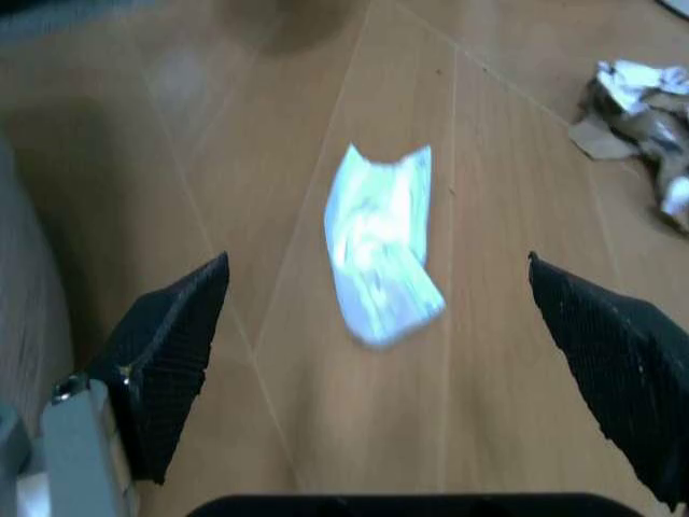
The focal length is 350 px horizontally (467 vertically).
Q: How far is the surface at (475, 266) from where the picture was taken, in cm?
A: Its depth is about 30.2 centimeters.
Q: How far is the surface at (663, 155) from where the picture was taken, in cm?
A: Its depth is about 34.4 centimeters.
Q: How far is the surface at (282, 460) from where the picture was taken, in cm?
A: Its depth is about 23.4 centimeters.
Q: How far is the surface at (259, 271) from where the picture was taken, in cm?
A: Its depth is about 31.1 centimeters.
